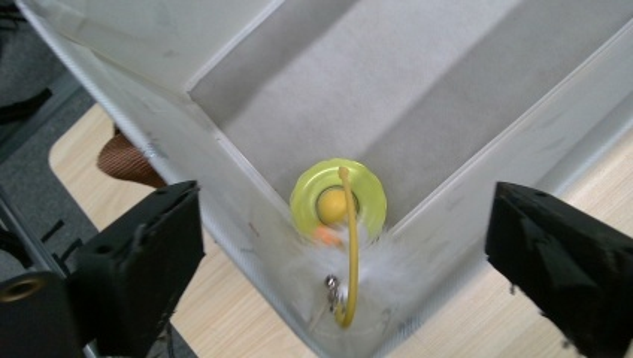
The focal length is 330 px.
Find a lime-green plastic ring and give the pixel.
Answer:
[339,196]

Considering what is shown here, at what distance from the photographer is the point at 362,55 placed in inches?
13.57

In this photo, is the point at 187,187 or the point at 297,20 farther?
the point at 297,20

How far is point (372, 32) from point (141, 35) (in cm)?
22.3

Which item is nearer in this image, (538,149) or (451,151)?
(538,149)

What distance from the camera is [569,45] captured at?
321mm

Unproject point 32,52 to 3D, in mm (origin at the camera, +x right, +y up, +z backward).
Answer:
(-1001, 445, -1132)

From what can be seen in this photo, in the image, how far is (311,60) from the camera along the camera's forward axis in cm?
35.1

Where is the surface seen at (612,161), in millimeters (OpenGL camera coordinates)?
(290, 17, -314)

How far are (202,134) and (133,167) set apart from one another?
13.7 centimetres

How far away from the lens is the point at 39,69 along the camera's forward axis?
1123 mm

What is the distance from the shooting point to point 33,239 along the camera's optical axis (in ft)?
3.511

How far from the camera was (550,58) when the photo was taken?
0.323m

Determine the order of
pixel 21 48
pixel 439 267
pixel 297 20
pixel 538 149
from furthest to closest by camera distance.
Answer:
pixel 21 48, pixel 297 20, pixel 538 149, pixel 439 267

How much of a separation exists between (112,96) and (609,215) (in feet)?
1.398

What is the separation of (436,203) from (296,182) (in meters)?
0.143

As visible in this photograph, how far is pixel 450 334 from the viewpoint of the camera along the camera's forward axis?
1.051 feet

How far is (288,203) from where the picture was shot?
34.2 centimetres
